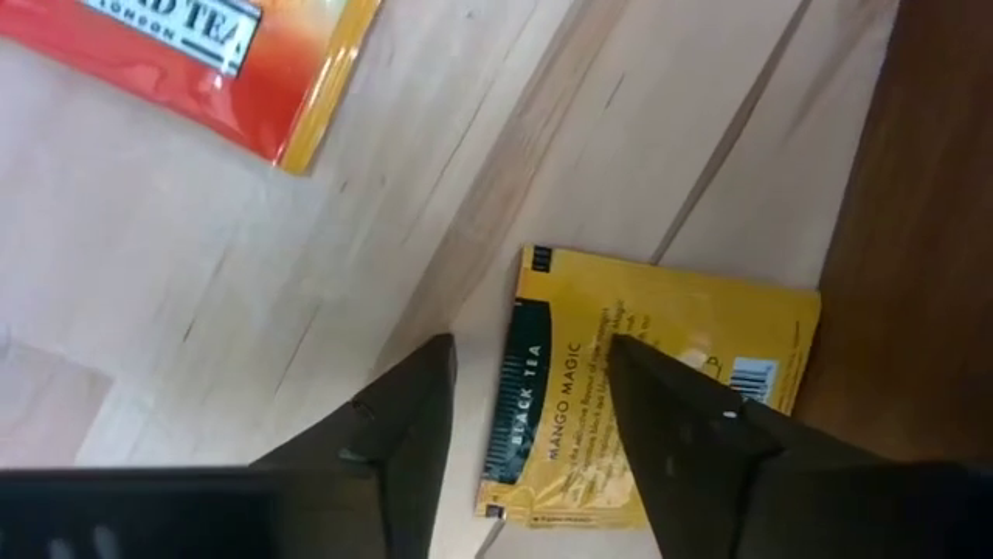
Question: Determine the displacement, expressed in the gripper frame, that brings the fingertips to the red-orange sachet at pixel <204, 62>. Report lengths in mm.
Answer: The red-orange sachet at pixel <204, 62> is 60 millimetres left, 60 millimetres up and 2 millimetres back.

